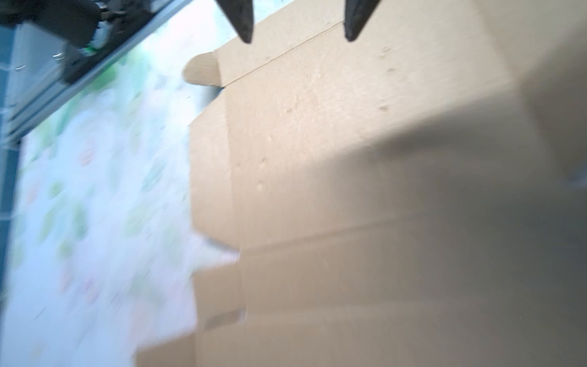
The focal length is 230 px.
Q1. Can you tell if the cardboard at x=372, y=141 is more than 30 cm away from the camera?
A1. Nope

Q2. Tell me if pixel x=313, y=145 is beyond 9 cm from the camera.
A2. Yep

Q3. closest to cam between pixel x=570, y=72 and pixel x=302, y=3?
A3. Pixel x=570, y=72

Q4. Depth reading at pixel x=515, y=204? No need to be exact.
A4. Approximately 11 cm

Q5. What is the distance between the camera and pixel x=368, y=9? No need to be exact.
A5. Approximately 7 cm

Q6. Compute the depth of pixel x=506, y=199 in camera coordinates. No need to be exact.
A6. Approximately 12 cm

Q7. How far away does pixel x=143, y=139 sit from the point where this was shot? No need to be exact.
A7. Approximately 26 cm

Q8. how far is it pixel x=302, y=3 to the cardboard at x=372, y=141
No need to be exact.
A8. Approximately 13 cm

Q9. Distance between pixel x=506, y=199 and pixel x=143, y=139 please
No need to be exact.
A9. Approximately 32 cm

